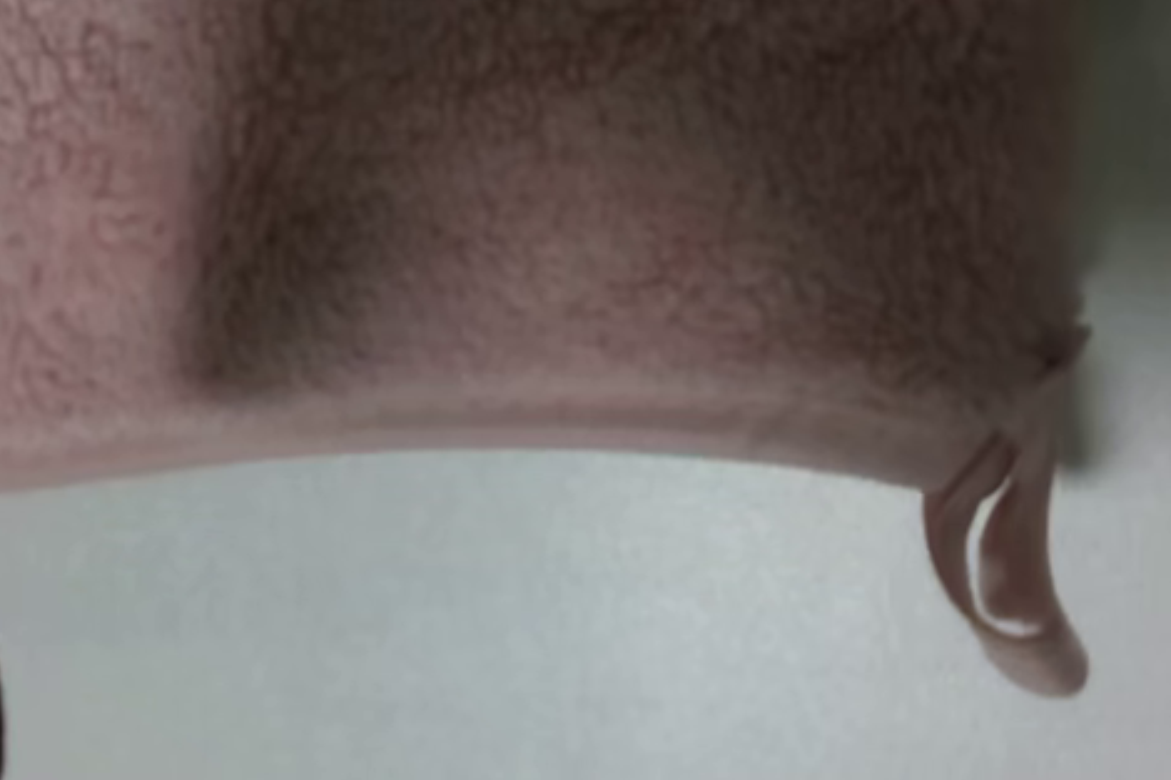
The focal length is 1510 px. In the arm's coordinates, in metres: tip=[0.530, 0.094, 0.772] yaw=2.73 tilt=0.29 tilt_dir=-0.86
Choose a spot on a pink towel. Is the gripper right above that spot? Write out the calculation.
Pink towel: at (277, 56)
Where the gripper would land: (649, 515)
Gap right in the picture ≈ -0.033 m
Gap up in the picture ≈ 0.043 m
Picture right, in the arm's axes = (cos(yaw), sin(yaw)) = (cos(2.73), sin(2.73)) = (-0.916, 0.400)
Picture up, in the arm's axes = (-sin(yaw), cos(yaw)) = (-0.400, -0.916)
Move = gap right × picture right + gap up × picture up = -0.033 × (-0.916, 0.400) + 0.043 × (-0.400, -0.916) = (0.013, -0.053) m
New position = tip + move = (0.530, 0.094) + (0.013, -0.053) = (0.543, 0.041) m
Distance to move = √(0.013² + (-0.053)²) = 0.055 m
Lined up (within 0.02 m)? 0.055 ≥ 0.02, so no
